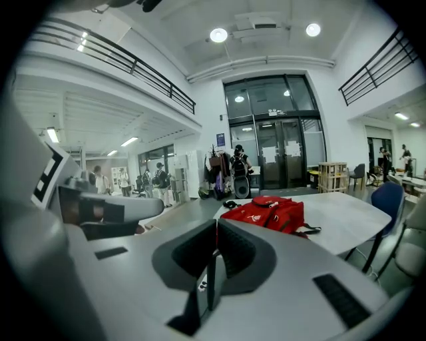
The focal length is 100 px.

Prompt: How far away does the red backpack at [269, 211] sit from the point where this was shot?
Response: 0.41 meters

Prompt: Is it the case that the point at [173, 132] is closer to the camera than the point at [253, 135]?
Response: no

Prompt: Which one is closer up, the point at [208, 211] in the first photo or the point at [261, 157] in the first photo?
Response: the point at [208, 211] in the first photo

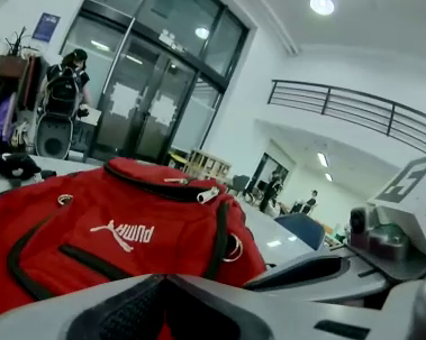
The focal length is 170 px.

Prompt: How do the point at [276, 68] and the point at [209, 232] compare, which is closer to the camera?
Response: the point at [209, 232]

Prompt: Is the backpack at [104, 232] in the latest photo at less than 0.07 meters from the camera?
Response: no

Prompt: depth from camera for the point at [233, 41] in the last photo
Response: 4.05 meters

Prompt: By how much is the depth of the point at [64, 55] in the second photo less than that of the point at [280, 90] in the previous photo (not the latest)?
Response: 1.09 meters

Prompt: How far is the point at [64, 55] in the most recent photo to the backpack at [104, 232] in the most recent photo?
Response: 3.32 meters

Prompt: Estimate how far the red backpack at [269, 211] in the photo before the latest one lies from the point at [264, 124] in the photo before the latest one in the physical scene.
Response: 3.62 meters

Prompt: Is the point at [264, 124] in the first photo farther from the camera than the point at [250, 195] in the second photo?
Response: no

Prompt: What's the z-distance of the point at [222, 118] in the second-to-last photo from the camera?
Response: 3.33 meters

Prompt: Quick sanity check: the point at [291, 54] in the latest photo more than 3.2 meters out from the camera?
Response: yes

